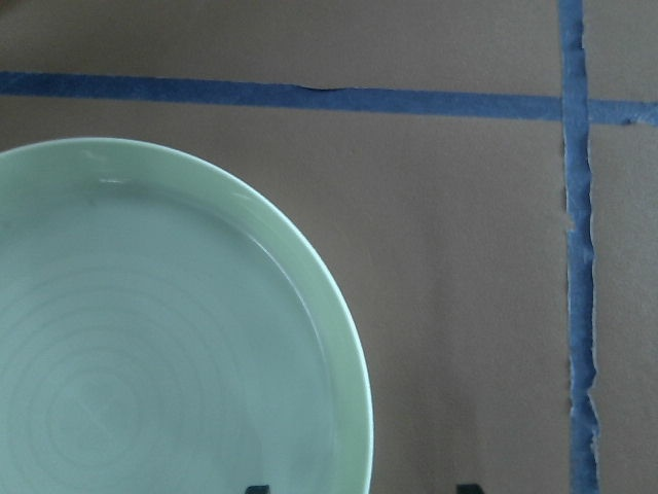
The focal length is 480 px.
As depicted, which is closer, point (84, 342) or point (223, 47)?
point (84, 342)

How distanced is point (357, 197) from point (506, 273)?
0.196ft

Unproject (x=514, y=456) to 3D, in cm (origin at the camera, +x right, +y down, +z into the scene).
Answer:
(6.2, 6.9, 15.9)

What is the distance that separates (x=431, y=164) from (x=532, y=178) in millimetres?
37

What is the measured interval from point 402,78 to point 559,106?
0.196 feet

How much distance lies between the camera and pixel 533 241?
0.171 m

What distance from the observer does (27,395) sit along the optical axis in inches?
6.35

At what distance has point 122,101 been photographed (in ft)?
0.601

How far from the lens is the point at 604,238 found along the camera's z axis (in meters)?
0.170

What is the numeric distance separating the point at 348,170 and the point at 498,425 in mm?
103

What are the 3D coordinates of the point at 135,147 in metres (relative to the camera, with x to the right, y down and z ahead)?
(-0.065, -0.034, 0.159)

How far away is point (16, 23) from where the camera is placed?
19.0cm

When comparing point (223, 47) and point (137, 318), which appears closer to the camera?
point (137, 318)

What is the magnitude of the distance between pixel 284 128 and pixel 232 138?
0.020m

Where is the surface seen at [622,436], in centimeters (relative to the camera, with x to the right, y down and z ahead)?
(9.8, 6.3, 15.9)

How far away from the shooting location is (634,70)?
18.0 cm

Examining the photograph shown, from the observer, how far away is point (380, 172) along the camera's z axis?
17.6 cm

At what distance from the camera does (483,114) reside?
17.9cm

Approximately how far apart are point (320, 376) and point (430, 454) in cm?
4.6

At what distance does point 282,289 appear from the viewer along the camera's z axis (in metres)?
0.165
